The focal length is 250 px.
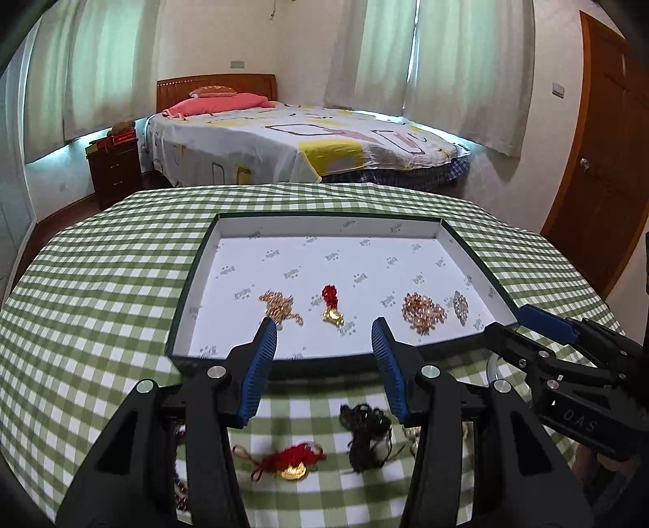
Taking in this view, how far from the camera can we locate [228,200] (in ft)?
1.355

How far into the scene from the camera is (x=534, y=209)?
121.6cm

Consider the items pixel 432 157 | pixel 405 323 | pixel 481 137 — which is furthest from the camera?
pixel 481 137

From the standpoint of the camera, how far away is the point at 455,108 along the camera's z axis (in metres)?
1.253

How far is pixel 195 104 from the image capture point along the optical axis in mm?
1516

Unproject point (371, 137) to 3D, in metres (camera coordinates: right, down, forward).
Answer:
(0.175, -0.467, 0.849)

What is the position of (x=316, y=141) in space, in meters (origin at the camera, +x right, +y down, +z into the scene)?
(-0.022, -0.307, 0.584)

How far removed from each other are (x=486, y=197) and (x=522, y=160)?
1.298 feet

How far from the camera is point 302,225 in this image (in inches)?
12.97

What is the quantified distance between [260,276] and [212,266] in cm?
6.2

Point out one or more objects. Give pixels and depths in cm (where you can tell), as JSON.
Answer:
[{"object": "gold chain", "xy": [280, 306]}, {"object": "black cord", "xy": [367, 432]}, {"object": "gold charm", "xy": [332, 304], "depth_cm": 23.7}, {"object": "bed", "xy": [304, 142], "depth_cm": 55.6}, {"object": "green checked tablecloth", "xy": [101, 284]}, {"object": "red-knot gold pendant", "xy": [294, 461], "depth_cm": 12.0}]

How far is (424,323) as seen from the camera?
0.754 feet

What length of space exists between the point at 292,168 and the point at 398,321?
43.8cm

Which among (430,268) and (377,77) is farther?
(377,77)

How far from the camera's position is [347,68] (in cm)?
162.0

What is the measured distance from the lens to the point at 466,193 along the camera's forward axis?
5.066 feet

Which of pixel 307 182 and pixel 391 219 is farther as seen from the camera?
pixel 307 182

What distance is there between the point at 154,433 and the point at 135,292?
24.5cm
